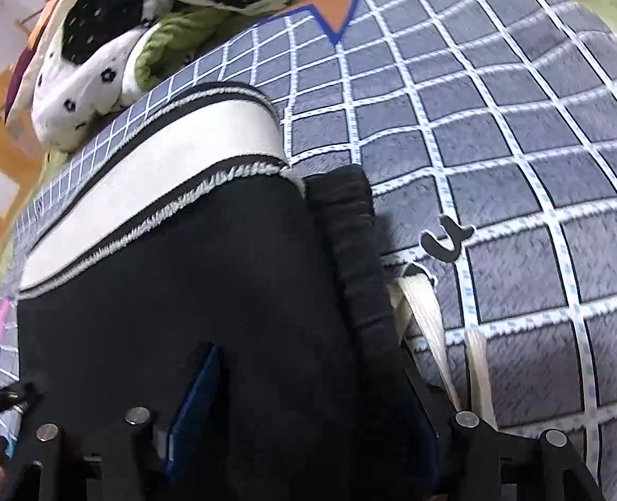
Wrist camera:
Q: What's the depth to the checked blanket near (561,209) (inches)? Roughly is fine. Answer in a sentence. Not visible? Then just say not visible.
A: It's roughly 4 in from the lens.
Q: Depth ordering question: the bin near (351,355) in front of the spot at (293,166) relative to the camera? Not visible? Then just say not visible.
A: not visible
